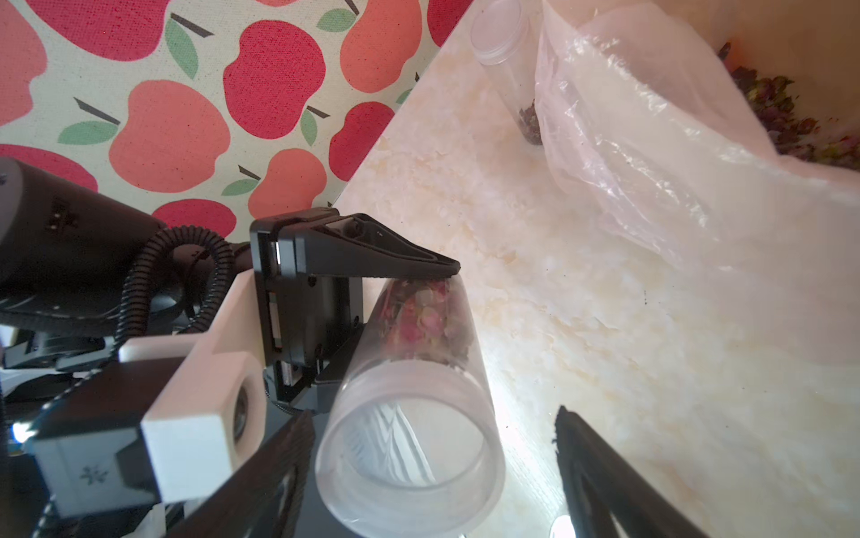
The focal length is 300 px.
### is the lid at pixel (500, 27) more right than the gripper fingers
Yes

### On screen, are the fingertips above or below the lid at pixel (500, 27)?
Below

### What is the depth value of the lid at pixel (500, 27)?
28.0 cm

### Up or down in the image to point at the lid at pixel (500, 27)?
Up

